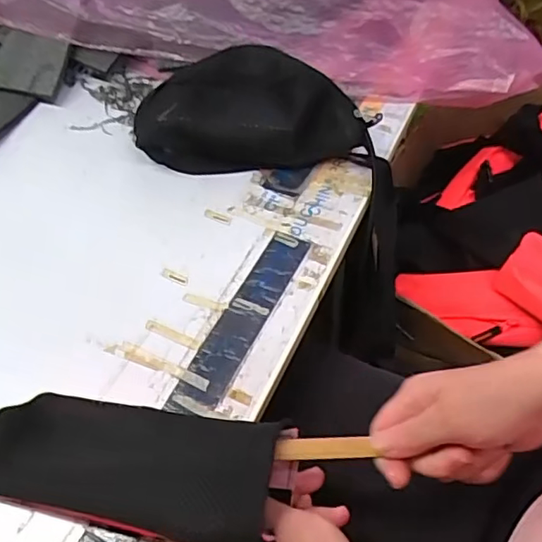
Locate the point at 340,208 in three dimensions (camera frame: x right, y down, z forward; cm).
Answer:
(7.2, -6.5, 58.3)

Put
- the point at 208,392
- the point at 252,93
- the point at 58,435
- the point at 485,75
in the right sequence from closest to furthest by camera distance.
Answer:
the point at 58,435 < the point at 208,392 < the point at 252,93 < the point at 485,75

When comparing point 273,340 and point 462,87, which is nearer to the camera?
point 273,340

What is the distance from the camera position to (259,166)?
61.6cm

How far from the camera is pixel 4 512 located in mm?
419

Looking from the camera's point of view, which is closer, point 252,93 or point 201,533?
point 201,533

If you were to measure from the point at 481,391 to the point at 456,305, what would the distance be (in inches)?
15.40

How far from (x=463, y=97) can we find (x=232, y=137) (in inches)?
11.66

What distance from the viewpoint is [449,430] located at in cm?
34.5

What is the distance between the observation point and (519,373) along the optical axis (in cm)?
34.1

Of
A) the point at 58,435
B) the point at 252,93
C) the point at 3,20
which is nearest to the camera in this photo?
the point at 58,435

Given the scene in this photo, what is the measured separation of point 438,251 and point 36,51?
58.0cm

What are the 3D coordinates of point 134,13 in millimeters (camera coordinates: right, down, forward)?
(-167, -316, 701)

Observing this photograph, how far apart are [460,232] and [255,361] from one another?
1.314 feet

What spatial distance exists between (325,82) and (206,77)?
125mm

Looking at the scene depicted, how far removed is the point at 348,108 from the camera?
593 mm

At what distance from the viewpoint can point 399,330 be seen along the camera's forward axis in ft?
2.477

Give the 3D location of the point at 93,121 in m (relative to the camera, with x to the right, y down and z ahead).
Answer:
(-0.213, -0.179, 0.686)

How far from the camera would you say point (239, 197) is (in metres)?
0.597

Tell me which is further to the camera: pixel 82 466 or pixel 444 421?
pixel 82 466

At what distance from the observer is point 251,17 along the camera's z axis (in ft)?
2.248

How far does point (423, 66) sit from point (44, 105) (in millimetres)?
468

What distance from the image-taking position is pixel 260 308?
0.509m
